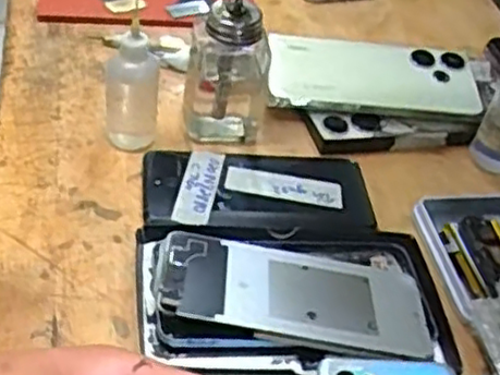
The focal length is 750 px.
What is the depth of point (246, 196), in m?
0.513
